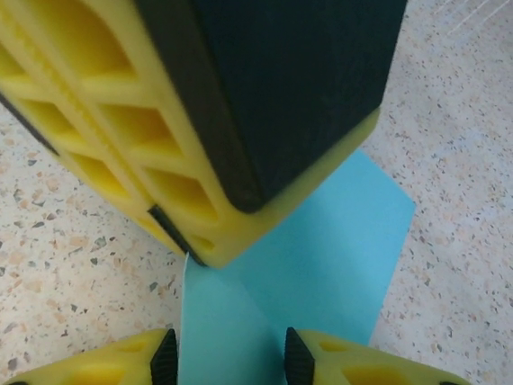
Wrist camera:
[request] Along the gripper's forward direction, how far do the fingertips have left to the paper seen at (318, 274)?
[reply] 1.4 in.
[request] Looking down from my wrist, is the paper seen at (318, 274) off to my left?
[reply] No.
